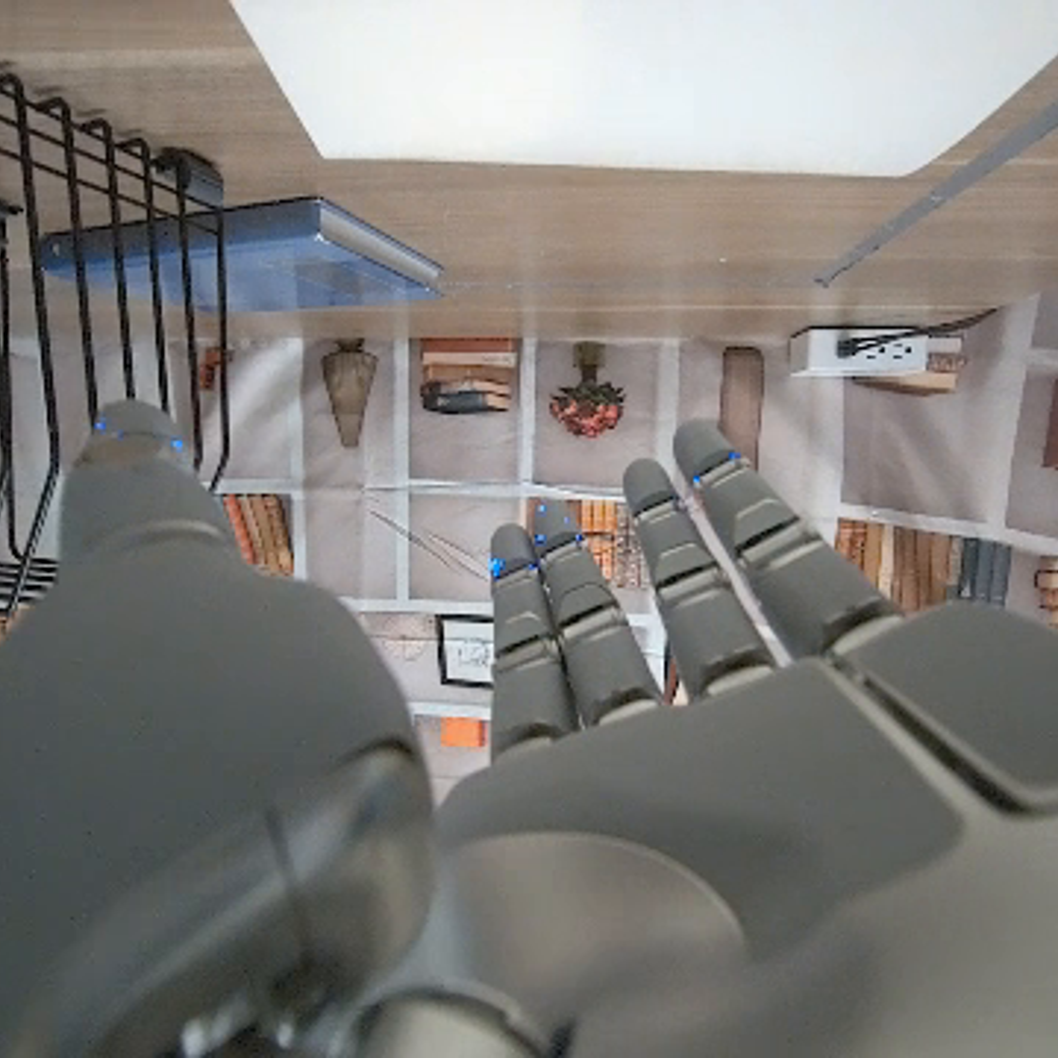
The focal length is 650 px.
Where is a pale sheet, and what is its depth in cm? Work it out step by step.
Location: (671, 74)
Opposite edges: (280, 88), (1021, 88)
Size in the image = 1021 - 280 = 741 px
Real size ≈ 30.2 cm
Depth = focal length · real size / size in the image = 650 · 30.2 / 741 = 26.5 cm
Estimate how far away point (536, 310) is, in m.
0.703
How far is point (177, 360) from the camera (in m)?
0.913
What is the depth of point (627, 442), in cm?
86.4
